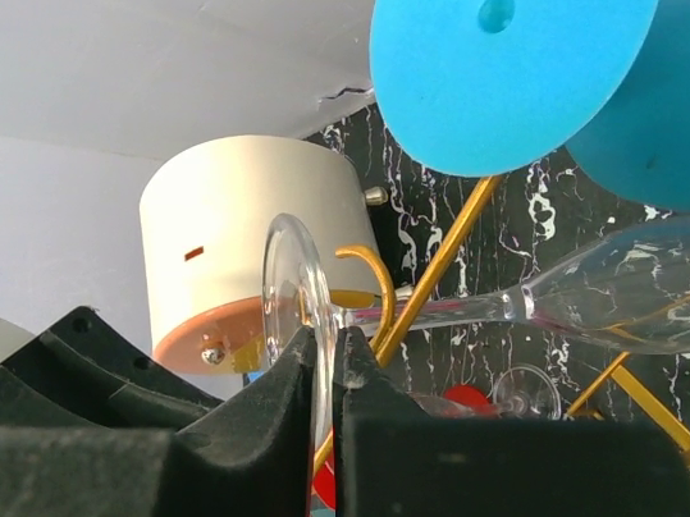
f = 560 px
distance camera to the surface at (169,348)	20.1 in.
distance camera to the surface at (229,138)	20.5 in.
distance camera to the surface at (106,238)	32.9 in.
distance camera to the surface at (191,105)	28.1 in.
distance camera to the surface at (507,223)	20.4 in.
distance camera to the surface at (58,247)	31.3 in.
